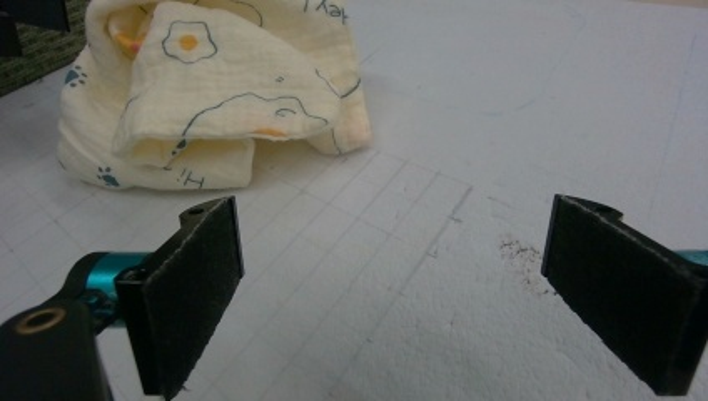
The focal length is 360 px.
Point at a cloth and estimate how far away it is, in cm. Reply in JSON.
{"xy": [202, 77], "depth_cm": 18.7}
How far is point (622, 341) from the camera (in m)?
0.07
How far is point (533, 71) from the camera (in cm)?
25.2
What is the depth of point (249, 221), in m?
0.19
